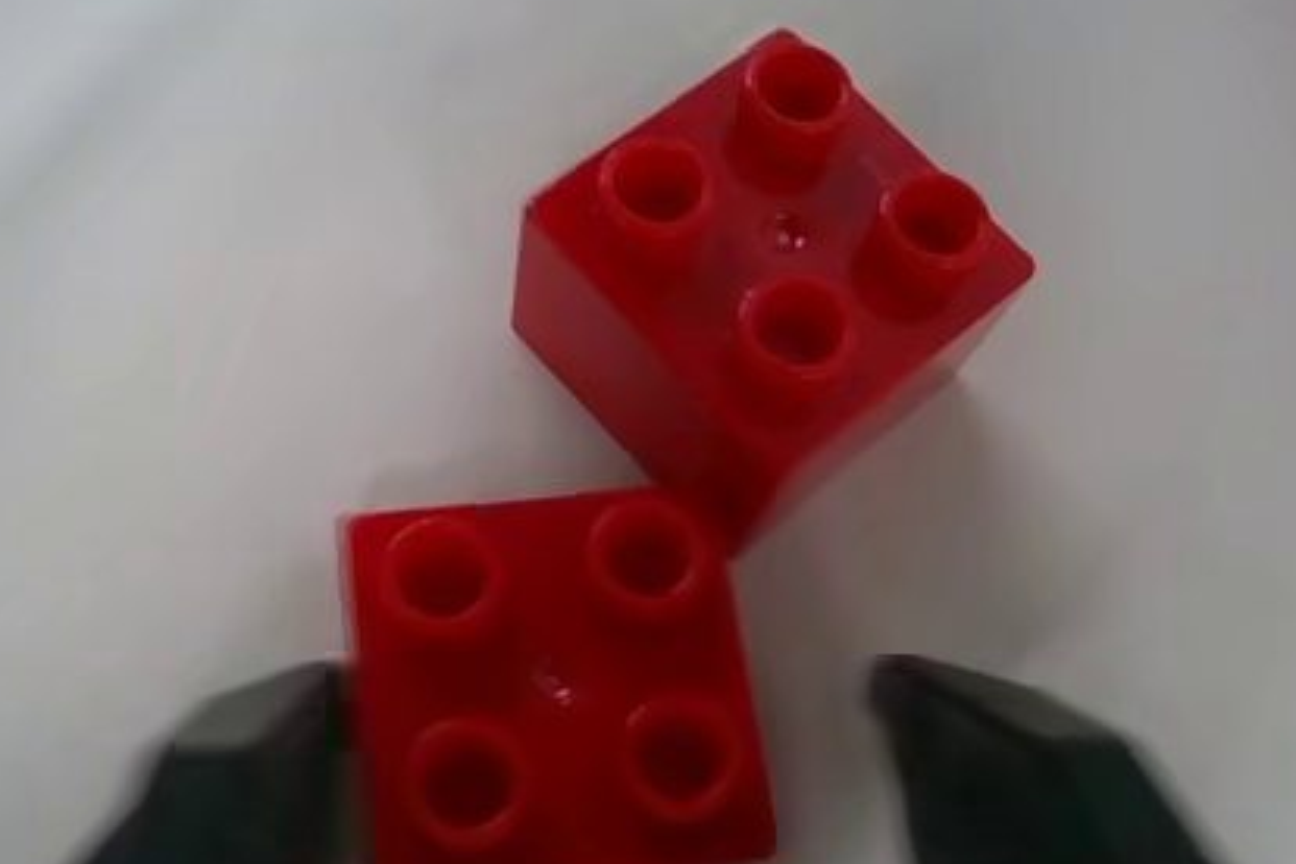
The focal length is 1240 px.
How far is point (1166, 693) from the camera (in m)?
0.114
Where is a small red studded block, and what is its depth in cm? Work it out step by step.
Pixel: (552, 680)
Endpoints: (355, 713), (747, 671)
Apparent size = √((747 - 355)² + (713 - 671)²) = 394 px
Real size ≈ 3.0 cm
Distance from the camera = focal length × real size / apparent size = 1240 × 3.0 / 394 = 9.4 cm
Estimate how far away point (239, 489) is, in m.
0.112
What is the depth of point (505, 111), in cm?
12.5
